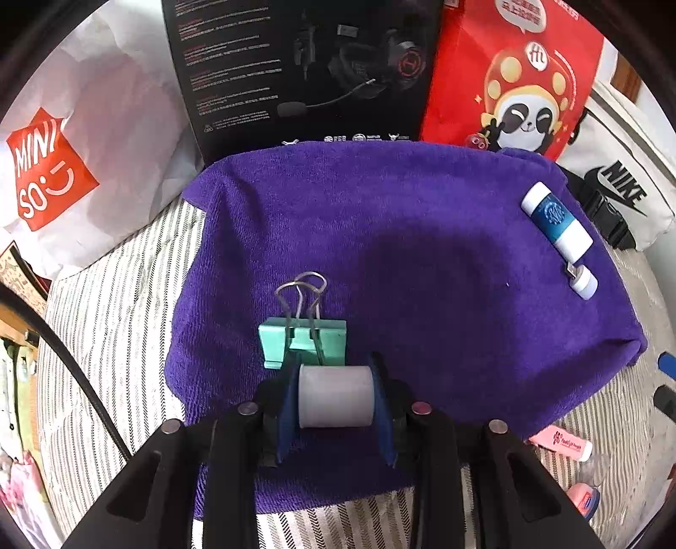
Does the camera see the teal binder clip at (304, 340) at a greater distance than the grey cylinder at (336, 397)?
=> Yep.
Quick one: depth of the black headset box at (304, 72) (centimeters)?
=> Estimated at 14 centimeters.
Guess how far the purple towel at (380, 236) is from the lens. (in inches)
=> Somewhere near 7 inches.
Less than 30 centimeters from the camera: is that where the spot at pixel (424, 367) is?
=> Yep.
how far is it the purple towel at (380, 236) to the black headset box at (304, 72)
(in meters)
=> I'd say 0.14 meters.
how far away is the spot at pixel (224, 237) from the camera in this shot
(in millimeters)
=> Around 141 millimeters.
